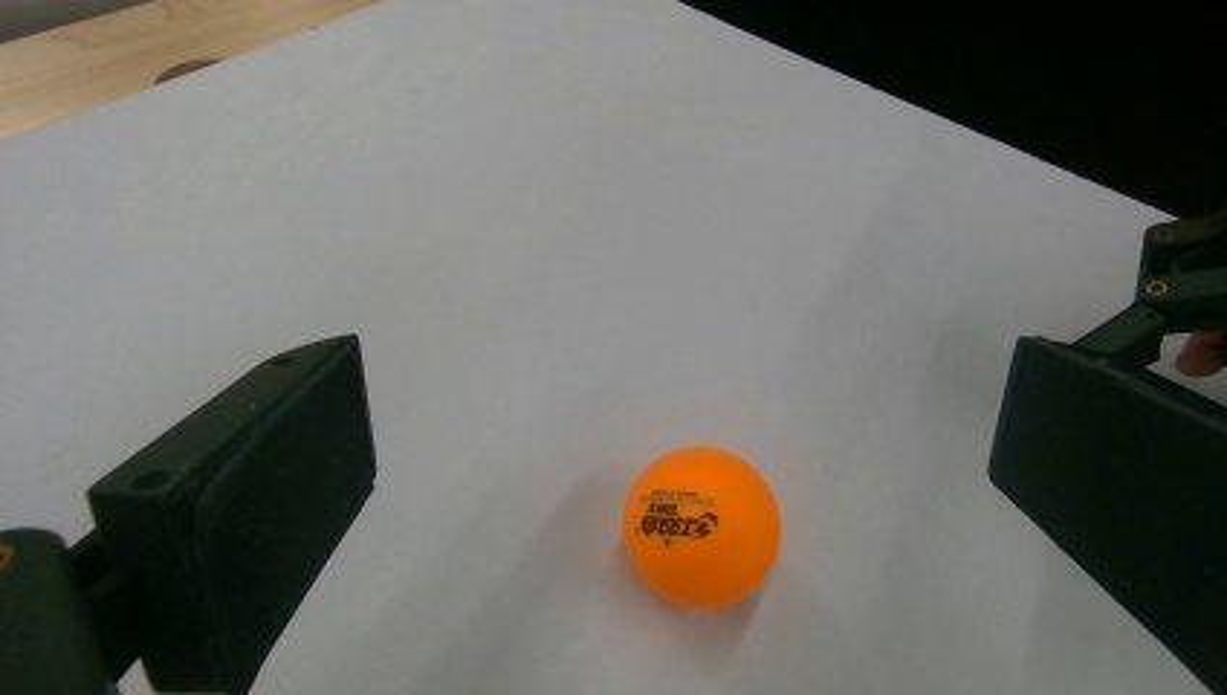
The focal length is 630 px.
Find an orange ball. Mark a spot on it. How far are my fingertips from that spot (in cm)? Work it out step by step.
Where the fingertips would meet: pixel (669, 358), depth ~ 11.2 cm
Orange ball: pixel (701, 514), depth ~ 14.5 cm
Forward = object depth - fingertip depth = 14.5 - 11.2 = 3.3 cm
Right of the fingertips ~ 1.0 cm
Down from the fingertips ~ 3.6 cm
Straight-line distance = sqrt(forward**2 + right**2 + down**2) = sqrt(3.3**2 + 1.0**2 + 3.6**2) = 5.0 cm
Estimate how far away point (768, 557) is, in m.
0.152
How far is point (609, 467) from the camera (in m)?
0.191
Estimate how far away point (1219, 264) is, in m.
0.195
